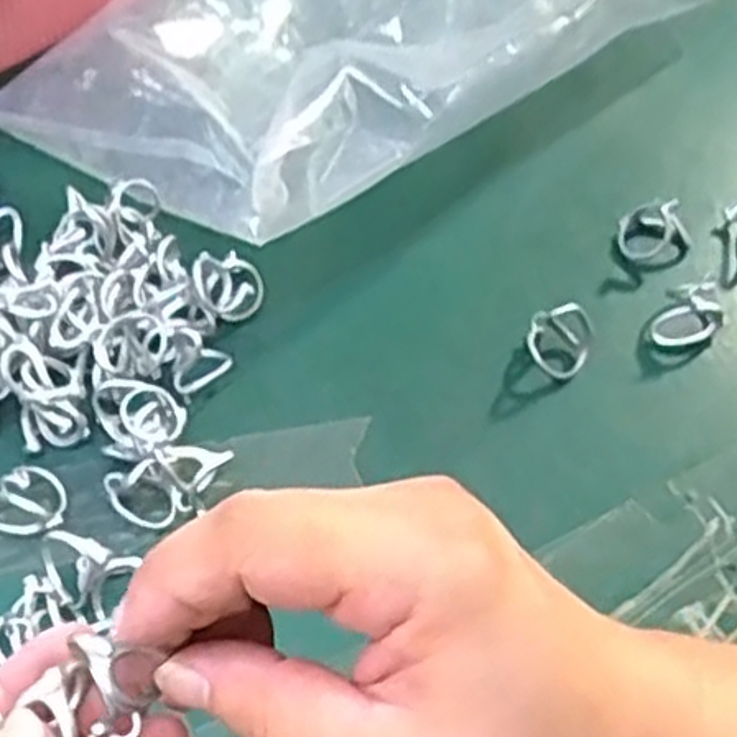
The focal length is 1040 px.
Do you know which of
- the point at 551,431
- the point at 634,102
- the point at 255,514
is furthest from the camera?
the point at 634,102

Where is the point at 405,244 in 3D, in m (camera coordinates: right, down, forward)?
(0.014, -0.051, 0.456)

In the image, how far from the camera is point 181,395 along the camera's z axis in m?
0.388

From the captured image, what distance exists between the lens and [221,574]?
0.649ft

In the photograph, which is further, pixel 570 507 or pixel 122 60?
pixel 122 60

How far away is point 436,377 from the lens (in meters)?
0.412

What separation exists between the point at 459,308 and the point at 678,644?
210mm

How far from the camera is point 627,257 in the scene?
44.9 cm

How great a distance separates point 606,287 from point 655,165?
8.4 centimetres

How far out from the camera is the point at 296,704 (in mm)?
209

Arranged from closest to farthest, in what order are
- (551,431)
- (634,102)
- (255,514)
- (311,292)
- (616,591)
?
(255,514) < (616,591) < (551,431) < (311,292) < (634,102)

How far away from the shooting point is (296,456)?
1.249 ft

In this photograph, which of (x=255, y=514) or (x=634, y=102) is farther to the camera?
(x=634, y=102)

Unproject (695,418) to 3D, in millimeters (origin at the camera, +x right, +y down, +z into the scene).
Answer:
(120, 21, 405)

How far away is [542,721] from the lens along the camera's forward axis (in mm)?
201

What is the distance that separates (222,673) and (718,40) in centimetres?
44.0

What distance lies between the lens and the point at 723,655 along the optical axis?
250 millimetres

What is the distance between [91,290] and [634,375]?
0.210 m

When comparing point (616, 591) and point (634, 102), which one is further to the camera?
point (634, 102)

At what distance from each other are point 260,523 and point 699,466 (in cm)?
23.7

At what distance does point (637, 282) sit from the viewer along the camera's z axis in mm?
442

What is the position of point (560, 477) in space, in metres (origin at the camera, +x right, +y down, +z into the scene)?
(0.068, 0.041, 0.385)

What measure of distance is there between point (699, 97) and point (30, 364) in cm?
33.5
